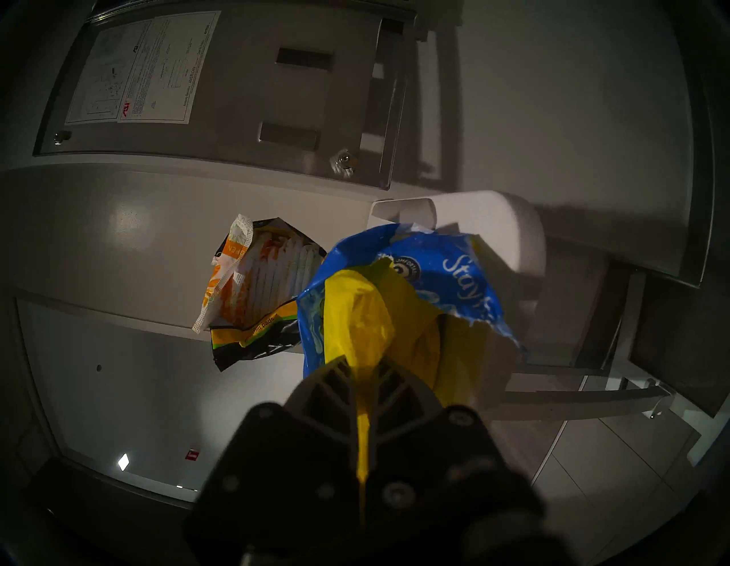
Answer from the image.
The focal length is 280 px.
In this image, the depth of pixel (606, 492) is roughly 79.8 cm.
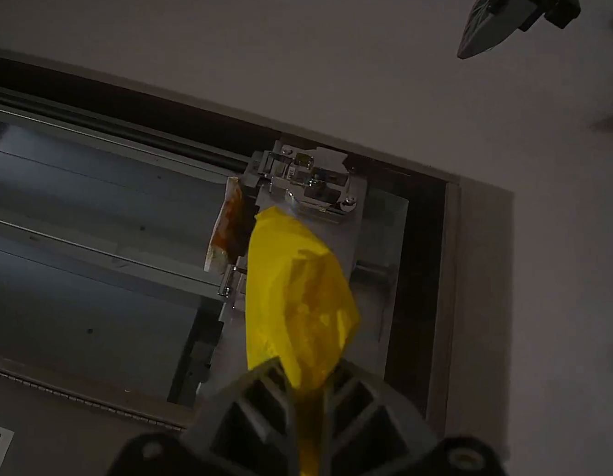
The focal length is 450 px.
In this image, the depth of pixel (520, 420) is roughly 40.9 cm.
